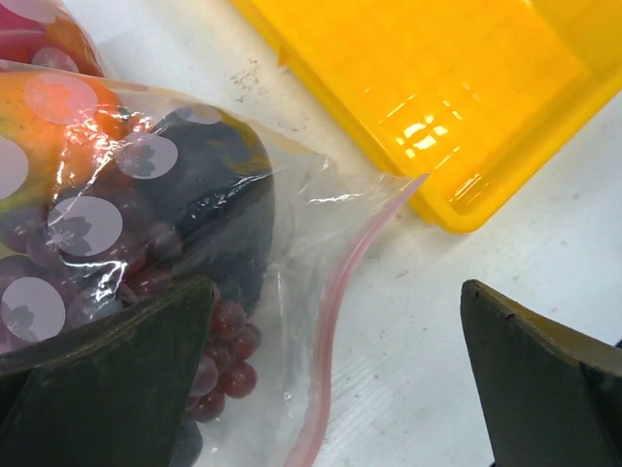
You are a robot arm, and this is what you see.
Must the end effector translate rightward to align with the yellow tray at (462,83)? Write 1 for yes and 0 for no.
1
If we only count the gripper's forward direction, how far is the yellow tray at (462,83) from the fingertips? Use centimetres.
About 25.1 cm
